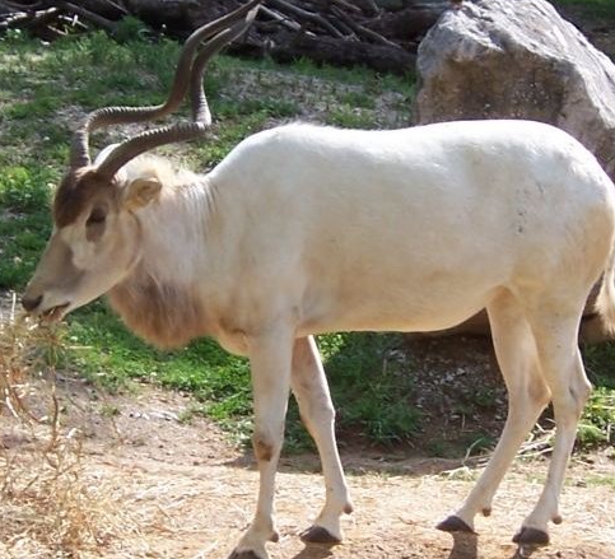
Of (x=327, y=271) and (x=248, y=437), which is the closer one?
(x=327, y=271)

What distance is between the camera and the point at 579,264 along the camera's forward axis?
465 inches

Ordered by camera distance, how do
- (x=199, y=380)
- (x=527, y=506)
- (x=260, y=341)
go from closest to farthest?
(x=260, y=341) < (x=527, y=506) < (x=199, y=380)

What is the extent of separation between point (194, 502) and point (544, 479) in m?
2.39

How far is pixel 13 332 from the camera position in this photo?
1150 centimetres

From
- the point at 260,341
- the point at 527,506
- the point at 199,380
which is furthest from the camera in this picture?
the point at 199,380

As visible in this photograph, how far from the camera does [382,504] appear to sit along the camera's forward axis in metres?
12.8

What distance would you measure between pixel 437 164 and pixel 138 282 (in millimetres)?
1400

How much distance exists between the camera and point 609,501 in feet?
44.1

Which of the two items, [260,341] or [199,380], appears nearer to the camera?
[260,341]

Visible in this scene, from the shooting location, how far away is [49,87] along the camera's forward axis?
21.0 m

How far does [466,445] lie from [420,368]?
1063mm

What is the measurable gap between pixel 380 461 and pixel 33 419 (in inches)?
127

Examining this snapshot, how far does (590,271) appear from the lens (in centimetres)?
1192

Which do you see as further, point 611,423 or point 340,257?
point 611,423

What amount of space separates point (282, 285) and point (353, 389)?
481cm

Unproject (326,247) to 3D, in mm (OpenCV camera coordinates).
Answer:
(80, -134, 11301)

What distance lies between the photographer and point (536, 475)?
14.4 meters

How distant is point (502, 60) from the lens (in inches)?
635

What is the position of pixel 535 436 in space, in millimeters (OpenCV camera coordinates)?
(1302, 894, 15300)

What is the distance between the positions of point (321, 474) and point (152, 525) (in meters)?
2.15

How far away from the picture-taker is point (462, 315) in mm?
11868

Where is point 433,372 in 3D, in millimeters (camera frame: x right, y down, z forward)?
(759, 560, 16142)
